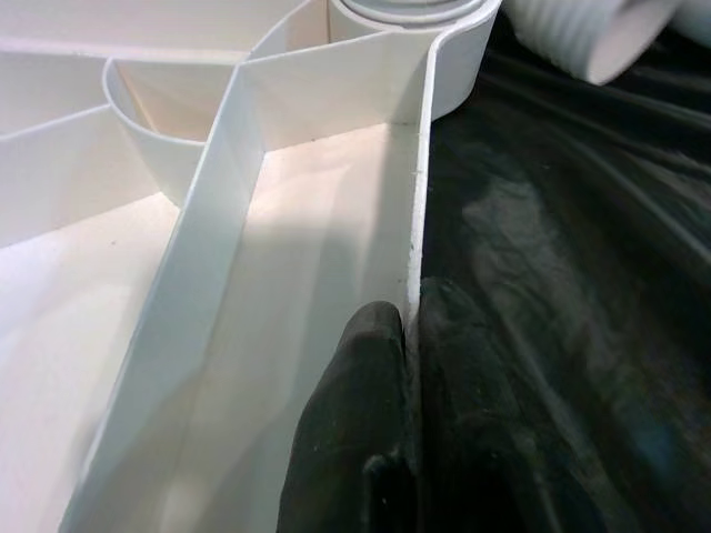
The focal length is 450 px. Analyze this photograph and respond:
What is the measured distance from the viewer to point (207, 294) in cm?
14.6

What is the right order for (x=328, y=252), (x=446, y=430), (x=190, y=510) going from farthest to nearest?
(x=328, y=252) > (x=190, y=510) > (x=446, y=430)

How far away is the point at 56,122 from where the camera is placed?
0.163m

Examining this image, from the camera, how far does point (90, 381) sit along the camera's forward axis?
0.145 m

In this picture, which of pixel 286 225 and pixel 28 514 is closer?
pixel 28 514

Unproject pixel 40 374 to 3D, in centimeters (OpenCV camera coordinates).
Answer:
(-10.7, 3.6, 15.1)

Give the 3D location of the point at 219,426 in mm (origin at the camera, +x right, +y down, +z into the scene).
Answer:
(-40, 46, 130)

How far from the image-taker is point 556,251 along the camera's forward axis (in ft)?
0.578

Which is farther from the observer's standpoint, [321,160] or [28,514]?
[321,160]

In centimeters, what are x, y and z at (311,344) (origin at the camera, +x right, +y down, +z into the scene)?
(-1.5, 2.4, 14.0)

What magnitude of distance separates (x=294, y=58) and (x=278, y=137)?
0.108ft

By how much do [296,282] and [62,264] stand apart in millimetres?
99

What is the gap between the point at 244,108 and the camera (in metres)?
0.174

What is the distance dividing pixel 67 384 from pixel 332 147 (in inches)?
5.16

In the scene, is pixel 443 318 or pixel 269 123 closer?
pixel 443 318

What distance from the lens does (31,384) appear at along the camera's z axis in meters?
0.149

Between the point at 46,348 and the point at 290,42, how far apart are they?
0.155m

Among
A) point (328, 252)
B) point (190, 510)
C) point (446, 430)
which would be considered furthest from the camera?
point (328, 252)

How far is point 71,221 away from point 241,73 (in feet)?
0.309

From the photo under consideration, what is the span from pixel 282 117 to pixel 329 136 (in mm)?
22

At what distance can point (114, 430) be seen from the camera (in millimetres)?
100

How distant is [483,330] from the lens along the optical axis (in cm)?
7.5

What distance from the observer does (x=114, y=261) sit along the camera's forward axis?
0.578ft
